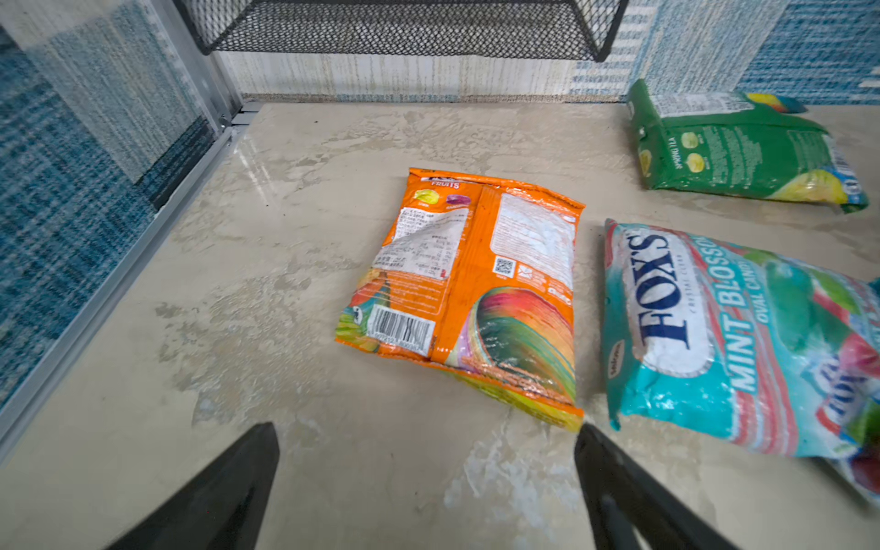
Q: If the green packet at (719, 144) is towed to the left on screen, is it being pulled toward the glossy orange plastic packet at (459, 304)?
A: yes
Q: Ranking the objects by how close they appear to the image's bottom edge, closest first, does the glossy orange plastic packet at (459, 304) rank above the green packet at (719, 144)?
A: yes
Q: If a grayscale depth render shows close things white and distant things black, which would be whiter, the green packet at (719, 144) or the glossy orange plastic packet at (459, 304)?
A: the glossy orange plastic packet
Q: Sweeping your eyes left to right across the picture, which one do you see second, the green packet at (719, 144) or the glossy orange plastic packet at (459, 304)?
A: the green packet
Q: Would a camera move just long enough to touch the glossy orange plastic packet at (459, 304) be too short to touch the green packet at (719, 144)?
A: yes
